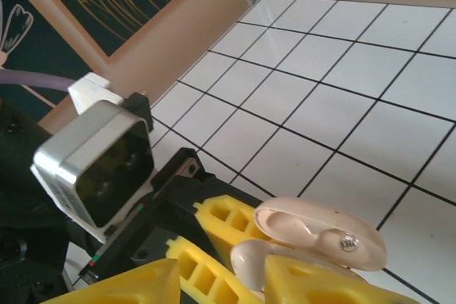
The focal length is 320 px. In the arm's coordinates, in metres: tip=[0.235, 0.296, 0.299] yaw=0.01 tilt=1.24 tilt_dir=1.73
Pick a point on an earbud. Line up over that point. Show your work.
Earbud: pixel (250, 261)
Going straight down, the gripper lands: below the image
Gap right in the image ≈ 0.000 m
Gap up in the image ≈ 0.015 m
Image right, in the arm's axes = (cos(yaw), sin(yaw)) = (cos(0.01), sin(0.01)) = (1.000, 0.010)
Image up, in the arm's axes = (-sin(yaw), cos(yaw)) = (-0.010, 1.000)
Move = gap right * image right + gap up * image up = 0.000 * (1.000, 0.010) + 0.015 * (-0.010, 1.000) = (0.000, 0.015) m
Target = tip + move = (0.235, 0.296) + (0.000, 0.015) = (0.235, 0.311) m
Distance to move = sqrt(0.000^2 + 0.015^2) = 0.015 m
Already lined up (within 0.02 m)? 0.015 < 0.02, so yes
